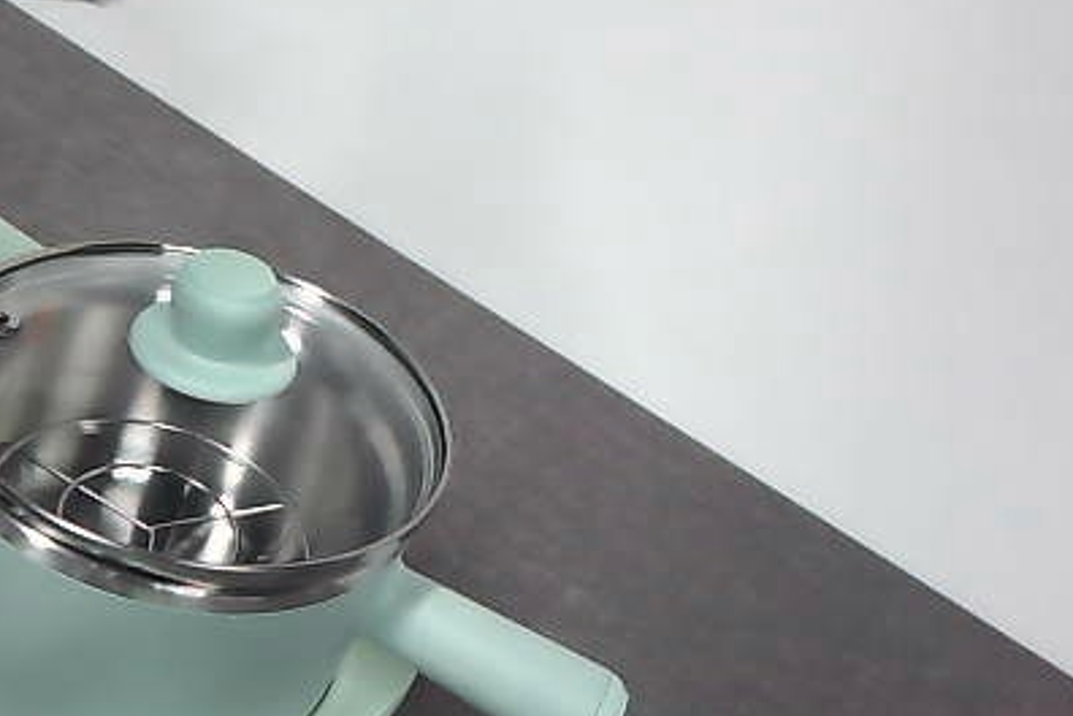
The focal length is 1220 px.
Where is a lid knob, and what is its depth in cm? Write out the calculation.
Position in the image: (209, 343)
Endpoints: (212, 250), (212, 400)
Apparent size = 400 - 250 = 150 px
Real size ≈ 4.5 cm
Depth = focal length × real size / apparent size = 1220 × 4.5 / 150 = 36.6 cm
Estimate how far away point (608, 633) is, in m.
0.58
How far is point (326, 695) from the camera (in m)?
0.41
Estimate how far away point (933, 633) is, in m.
0.67
